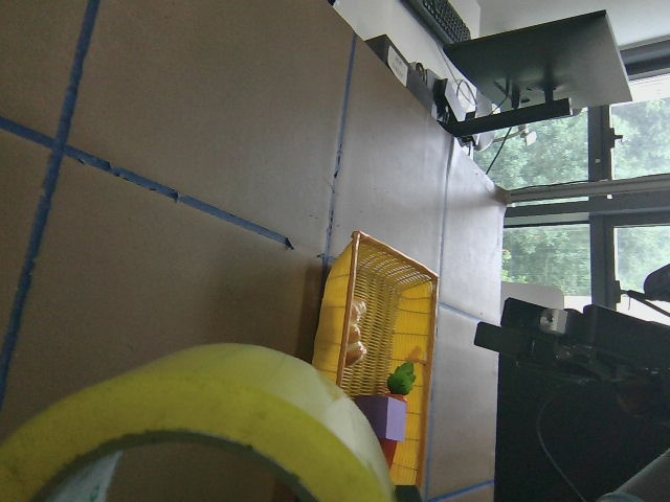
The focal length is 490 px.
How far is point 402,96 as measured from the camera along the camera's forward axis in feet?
3.171

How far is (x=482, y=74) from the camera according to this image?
115.2 centimetres

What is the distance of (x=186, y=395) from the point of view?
10.8 cm

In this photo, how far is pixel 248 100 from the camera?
623 mm

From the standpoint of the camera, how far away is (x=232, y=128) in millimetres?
601

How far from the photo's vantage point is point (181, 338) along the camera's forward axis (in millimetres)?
530

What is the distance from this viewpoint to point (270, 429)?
0.351 ft

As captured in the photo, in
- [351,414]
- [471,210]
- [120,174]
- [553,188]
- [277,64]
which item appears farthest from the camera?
[553,188]

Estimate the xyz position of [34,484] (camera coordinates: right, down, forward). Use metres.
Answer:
(-0.067, 0.051, 0.107)

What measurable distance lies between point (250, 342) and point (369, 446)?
508 millimetres

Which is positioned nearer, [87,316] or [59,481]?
[59,481]

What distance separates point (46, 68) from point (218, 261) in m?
0.256

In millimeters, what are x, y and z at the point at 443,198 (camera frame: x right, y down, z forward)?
(245, -127, 1107)

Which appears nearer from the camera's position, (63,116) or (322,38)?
(63,116)

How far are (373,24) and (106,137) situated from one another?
77.6cm

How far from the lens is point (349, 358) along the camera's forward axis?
2.310ft

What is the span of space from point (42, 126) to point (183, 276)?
0.649ft

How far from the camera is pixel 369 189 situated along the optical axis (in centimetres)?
85.0

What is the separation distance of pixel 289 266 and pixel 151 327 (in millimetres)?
223

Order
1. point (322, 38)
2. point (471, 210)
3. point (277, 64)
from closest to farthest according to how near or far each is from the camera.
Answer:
1. point (277, 64)
2. point (322, 38)
3. point (471, 210)

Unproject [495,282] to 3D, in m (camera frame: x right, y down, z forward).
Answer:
(0.453, 0.082, 1.377)

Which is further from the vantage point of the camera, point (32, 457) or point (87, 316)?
point (87, 316)

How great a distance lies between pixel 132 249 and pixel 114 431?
412 millimetres
